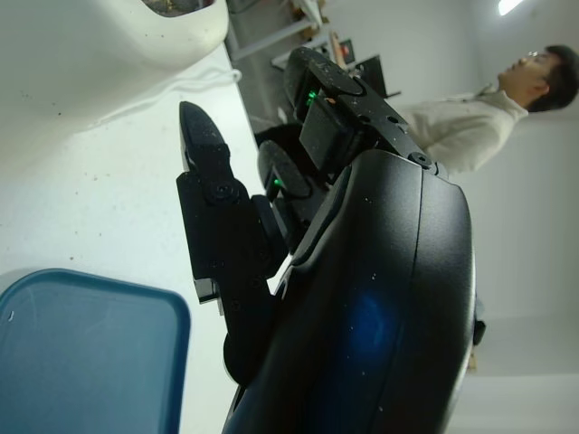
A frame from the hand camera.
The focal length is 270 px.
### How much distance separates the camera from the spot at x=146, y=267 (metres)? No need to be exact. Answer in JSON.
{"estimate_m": 0.26}

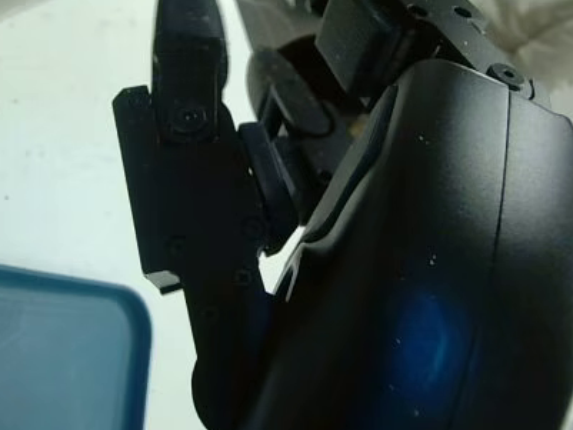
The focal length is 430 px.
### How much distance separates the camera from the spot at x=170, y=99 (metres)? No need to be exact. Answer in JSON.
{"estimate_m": 0.08}

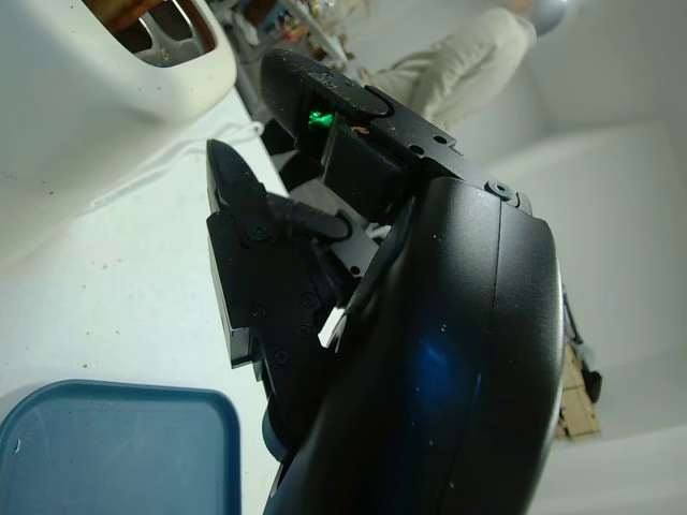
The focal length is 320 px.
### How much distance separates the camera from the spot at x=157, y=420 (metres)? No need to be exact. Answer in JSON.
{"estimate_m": 0.22}

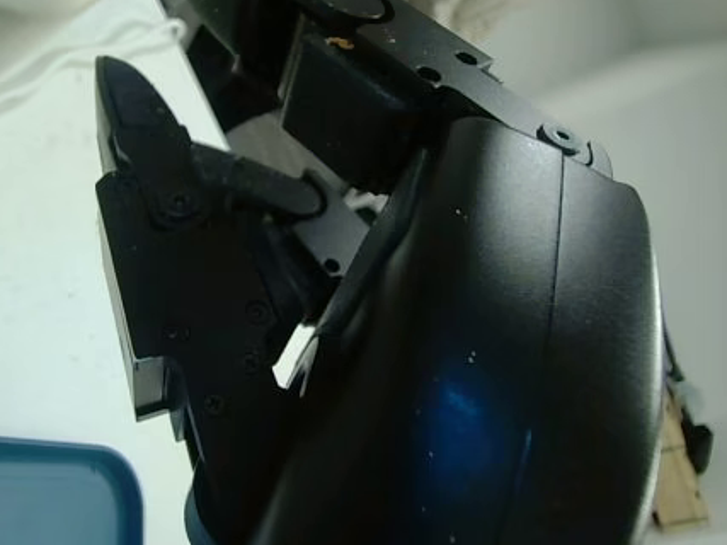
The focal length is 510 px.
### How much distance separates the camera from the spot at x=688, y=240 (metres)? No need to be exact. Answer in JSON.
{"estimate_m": 3.22}

